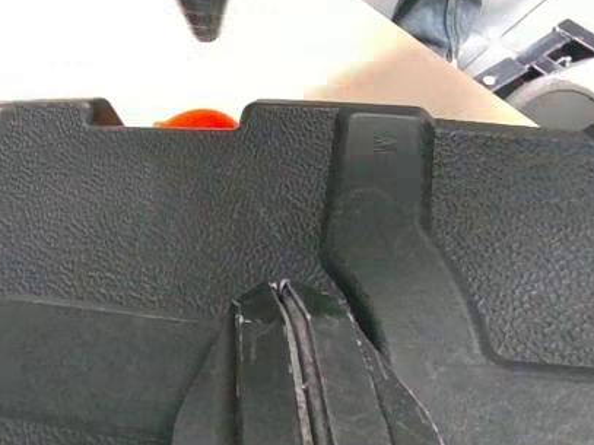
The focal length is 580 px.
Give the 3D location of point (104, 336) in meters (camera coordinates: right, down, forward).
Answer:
(-0.037, 0.022, 0.106)

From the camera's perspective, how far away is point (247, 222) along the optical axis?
0.120 meters

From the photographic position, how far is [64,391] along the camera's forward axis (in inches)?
3.92

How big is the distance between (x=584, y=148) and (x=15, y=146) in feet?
0.426

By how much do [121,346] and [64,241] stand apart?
30 millimetres

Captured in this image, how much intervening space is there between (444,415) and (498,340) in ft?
0.059

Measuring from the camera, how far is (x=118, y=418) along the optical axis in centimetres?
9.6

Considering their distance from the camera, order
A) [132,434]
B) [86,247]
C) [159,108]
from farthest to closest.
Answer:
1. [159,108]
2. [86,247]
3. [132,434]

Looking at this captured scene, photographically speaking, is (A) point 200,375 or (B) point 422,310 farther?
(B) point 422,310

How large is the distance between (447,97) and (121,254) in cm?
13.5

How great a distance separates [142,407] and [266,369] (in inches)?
1.57

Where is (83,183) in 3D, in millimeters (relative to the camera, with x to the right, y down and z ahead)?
(-49, -9, 130)

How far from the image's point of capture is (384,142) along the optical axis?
0.424ft

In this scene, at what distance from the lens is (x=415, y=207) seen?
0.120 meters

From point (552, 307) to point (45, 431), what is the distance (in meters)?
0.093

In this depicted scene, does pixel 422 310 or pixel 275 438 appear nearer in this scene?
pixel 275 438

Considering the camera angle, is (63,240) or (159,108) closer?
(63,240)

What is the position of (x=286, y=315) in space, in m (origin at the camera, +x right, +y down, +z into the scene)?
(-0.002, 0.014, 0.084)

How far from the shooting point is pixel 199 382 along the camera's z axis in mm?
71

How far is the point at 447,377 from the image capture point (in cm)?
9.9

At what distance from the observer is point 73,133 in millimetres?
138

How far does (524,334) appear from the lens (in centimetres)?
10.5

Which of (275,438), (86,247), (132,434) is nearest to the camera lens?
(275,438)
